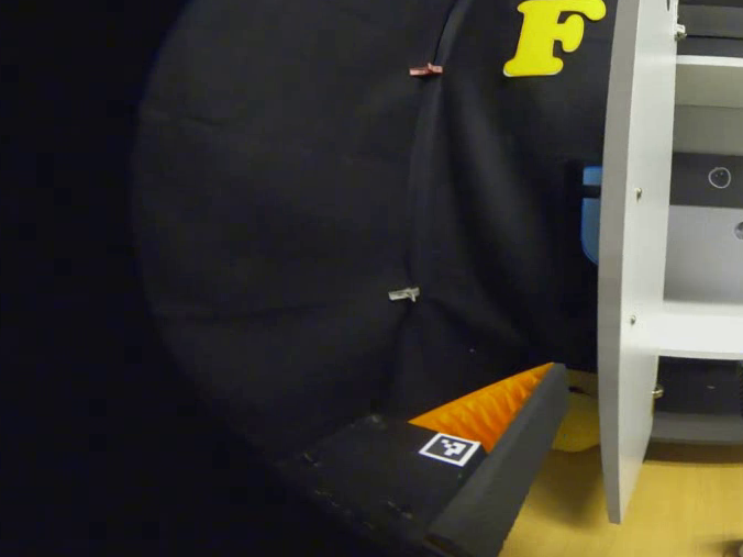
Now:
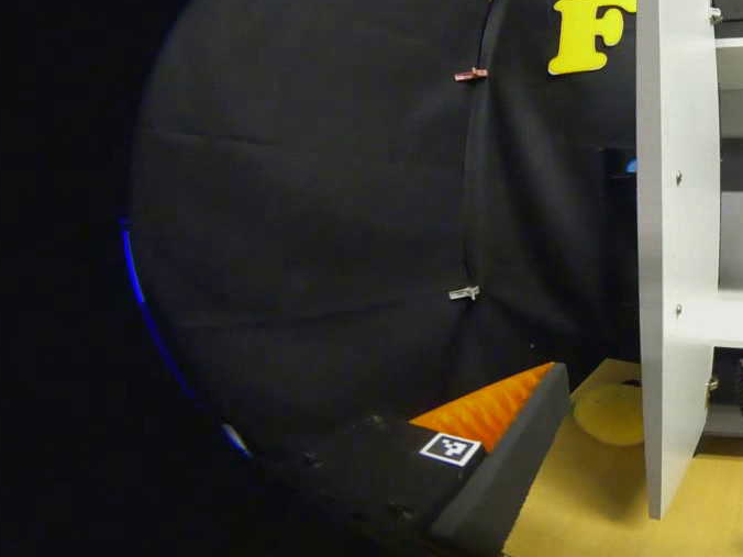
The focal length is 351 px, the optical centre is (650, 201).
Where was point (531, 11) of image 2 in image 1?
[494, 10]
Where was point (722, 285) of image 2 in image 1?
[667, 296]
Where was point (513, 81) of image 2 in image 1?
[467, 80]
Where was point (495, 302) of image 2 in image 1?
[435, 305]
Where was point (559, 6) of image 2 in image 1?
[523, 7]
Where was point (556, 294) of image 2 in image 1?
[496, 300]
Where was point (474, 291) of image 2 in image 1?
[414, 293]
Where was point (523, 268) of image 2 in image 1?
[464, 272]
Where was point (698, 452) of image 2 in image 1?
[646, 458]
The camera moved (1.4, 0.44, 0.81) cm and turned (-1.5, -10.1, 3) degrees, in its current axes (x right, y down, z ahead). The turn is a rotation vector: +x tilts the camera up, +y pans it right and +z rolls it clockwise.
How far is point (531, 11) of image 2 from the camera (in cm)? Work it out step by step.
In image 1: (494, 10)
Lens distortion: too large to triangulate
Depth by eye ~ 93.8 cm
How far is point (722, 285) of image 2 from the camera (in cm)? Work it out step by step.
In image 1: (667, 296)
Lens distortion: too large to triangulate
Depth by eye ~ 67.7 cm
